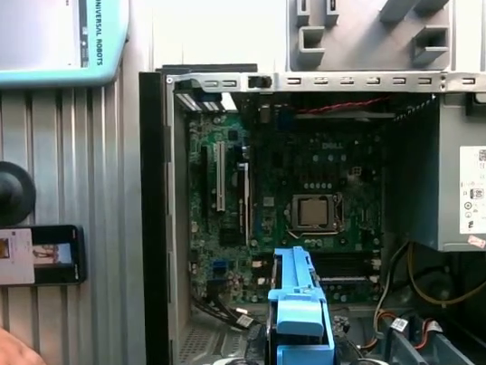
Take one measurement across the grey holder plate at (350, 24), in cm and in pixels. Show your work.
Real size ≈ 20.8 cm
Opposite edges: (288, 24), (450, 24)
Apparent size = 450 - 288 = 162 px
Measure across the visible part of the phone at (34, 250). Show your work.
Real size ≈ 7.8 cm
Opposite edges: (34, 225), (36, 285)
Apparent size = √((36 - 34)² + (285 - 225)²) = 60 px
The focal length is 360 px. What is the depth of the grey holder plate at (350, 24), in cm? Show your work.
Distance from the camera = focal length · real size / apparent size = 360 · 20.8 / 162 = 46.2 cm
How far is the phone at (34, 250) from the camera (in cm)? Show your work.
Distance from the camera = focal length · real size / apparent size = 360 · 7.8 / 60 = 46.8 cm
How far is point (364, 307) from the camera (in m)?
0.472
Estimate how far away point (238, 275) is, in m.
0.455
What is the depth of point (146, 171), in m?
0.295
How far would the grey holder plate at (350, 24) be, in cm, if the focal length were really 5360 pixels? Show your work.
Distance from the camera = focal length · real size / apparent size = 5360 · 20.8 / 162 = 688.2 cm
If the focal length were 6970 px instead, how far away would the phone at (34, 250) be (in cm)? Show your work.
Distance from the camera = focal length · real size / apparent size = 6970 · 7.8 / 60 = 906.1 cm
